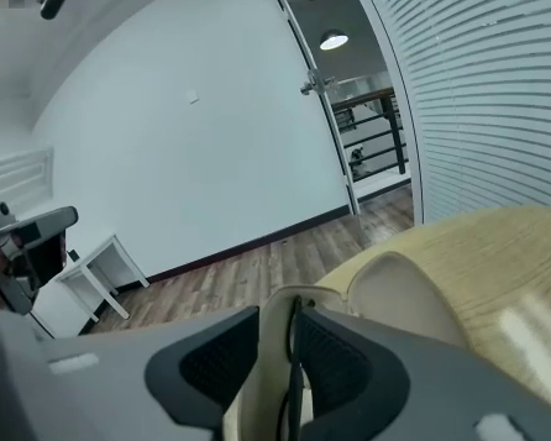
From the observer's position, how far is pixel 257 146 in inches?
55.28

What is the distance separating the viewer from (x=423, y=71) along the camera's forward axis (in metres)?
0.343

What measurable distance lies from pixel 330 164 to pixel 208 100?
1.104m

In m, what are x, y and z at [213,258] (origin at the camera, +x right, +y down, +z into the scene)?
(-0.643, 0.396, 1.853)

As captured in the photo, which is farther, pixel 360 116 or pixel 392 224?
pixel 360 116

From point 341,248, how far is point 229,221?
100.1 cm

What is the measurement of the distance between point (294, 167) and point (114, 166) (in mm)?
1700

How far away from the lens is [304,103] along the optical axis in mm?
1261

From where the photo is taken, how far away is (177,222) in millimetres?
1680

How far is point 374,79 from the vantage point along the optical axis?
2.134 meters

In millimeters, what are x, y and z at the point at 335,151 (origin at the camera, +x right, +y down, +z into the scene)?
(488, -565, 1422)

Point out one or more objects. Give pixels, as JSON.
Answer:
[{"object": "glasses", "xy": [287, 410]}]

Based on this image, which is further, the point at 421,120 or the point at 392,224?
the point at 392,224

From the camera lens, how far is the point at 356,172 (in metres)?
1.836

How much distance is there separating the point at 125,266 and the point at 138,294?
0.380m

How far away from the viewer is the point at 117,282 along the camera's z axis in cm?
195.3

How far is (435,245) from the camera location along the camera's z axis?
0.606 feet

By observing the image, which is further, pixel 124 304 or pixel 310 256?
pixel 124 304
